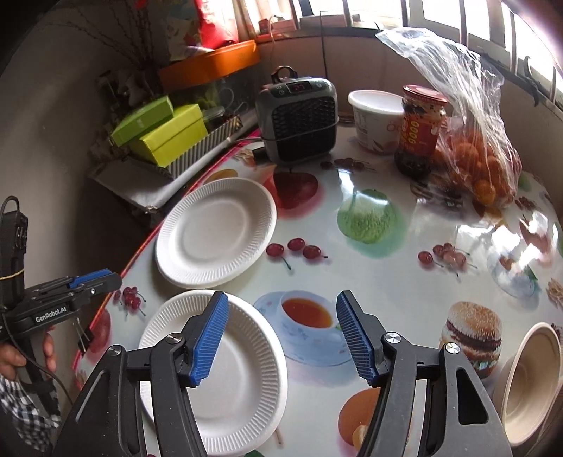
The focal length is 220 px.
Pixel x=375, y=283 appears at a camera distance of 20 cm.
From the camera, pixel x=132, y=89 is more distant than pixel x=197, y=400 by 38 cm.
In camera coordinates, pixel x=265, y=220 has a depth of 26 cm.
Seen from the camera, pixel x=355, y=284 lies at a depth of 21 cm.
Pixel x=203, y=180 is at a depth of 37 cm.
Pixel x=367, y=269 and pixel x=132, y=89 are 96 cm apart.
